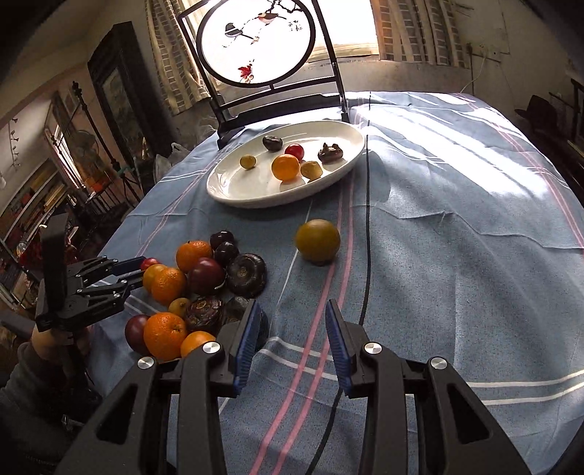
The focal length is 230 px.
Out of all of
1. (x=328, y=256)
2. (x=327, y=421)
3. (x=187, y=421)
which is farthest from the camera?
(x=328, y=256)

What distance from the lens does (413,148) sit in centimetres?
30.4

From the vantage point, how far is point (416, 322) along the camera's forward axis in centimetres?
13.9

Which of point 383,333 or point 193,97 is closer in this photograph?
point 383,333

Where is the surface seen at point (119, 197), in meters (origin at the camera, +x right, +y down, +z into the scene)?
(-2.190, -0.645, 2.141)

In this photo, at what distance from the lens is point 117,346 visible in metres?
0.175

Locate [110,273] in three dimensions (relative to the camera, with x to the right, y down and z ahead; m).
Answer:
(-0.247, 0.033, 0.226)

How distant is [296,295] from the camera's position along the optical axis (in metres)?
0.189

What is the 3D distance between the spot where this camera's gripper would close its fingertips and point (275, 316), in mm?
56

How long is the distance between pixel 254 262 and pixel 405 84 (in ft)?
3.984

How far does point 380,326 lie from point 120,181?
2.565 metres

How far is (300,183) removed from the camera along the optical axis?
295 mm

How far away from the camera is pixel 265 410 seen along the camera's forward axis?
0.125m

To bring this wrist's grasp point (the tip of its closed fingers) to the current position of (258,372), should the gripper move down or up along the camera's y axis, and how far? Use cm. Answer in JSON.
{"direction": "down", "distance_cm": 5.3}

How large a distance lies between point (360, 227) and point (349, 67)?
1.131 meters

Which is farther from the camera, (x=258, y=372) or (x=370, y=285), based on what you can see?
(x=370, y=285)

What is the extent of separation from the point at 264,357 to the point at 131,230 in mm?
419

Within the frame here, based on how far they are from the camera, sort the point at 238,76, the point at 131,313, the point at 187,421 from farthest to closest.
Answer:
the point at 238,76 > the point at 131,313 > the point at 187,421

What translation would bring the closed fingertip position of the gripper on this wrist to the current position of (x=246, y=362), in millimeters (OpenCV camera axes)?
(-19, 7, -52)

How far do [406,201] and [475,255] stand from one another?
0.331 ft

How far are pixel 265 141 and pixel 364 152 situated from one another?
0.185 meters

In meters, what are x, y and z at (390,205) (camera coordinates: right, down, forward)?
(0.108, -0.049, 0.231)

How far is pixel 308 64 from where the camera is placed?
2.944 feet

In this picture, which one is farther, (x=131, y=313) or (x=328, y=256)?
(x=131, y=313)

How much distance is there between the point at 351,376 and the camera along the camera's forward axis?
0.064 meters

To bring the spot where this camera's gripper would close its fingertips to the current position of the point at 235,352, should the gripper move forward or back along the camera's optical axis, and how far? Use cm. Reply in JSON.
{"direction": "back", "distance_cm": 5.5}

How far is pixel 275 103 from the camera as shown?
1.658 feet
